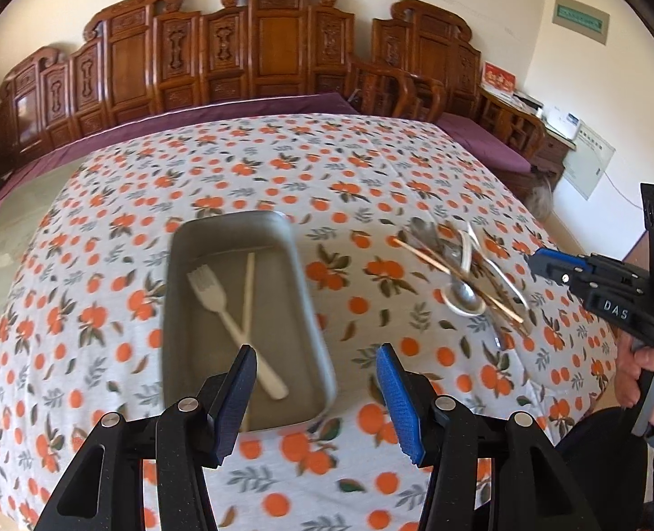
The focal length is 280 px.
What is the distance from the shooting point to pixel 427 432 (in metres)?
0.07

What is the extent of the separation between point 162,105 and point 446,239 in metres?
1.29

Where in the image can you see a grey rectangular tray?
(310,318)

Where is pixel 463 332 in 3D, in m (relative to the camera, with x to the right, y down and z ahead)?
(0.150, 0.072, 0.271)

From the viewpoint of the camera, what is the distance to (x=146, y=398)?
18.7 centimetres

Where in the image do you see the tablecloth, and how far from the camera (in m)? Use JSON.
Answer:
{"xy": [272, 177], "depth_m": 0.420}

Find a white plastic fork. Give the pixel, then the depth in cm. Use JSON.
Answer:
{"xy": [209, 293], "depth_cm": 25.4}

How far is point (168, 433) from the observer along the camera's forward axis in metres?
0.06

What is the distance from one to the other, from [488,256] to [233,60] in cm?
124.8

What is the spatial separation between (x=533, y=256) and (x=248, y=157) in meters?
0.46

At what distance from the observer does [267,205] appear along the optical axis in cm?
37.0

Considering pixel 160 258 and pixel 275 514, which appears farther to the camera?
pixel 160 258

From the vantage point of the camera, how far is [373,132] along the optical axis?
59.8cm

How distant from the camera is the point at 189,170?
1.385ft

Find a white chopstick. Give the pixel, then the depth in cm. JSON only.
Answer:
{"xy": [248, 290], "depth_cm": 27.6}

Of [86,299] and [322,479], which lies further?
[86,299]

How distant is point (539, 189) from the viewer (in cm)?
134.2

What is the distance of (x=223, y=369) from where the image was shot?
0.22m

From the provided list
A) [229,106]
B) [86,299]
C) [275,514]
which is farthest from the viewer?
[229,106]

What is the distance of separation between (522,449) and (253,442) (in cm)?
19.6

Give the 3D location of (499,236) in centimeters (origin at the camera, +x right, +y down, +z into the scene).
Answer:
(28.7, -5.1, 39.7)
